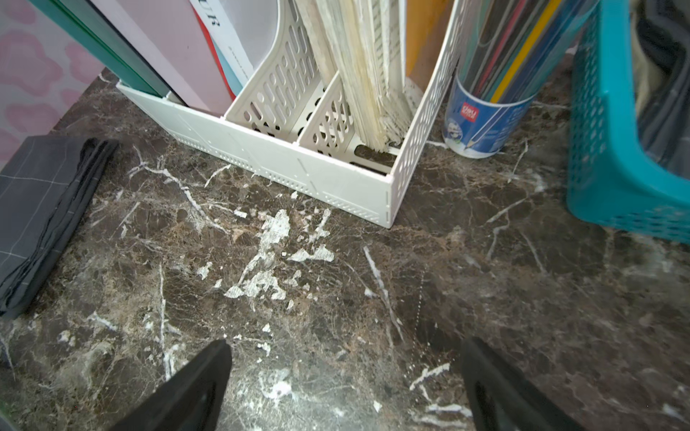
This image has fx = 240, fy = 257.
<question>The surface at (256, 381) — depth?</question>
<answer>223 millimetres</answer>
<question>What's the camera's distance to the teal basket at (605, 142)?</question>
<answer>143 millimetres</answer>
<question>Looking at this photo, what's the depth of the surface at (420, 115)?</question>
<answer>190 millimetres</answer>
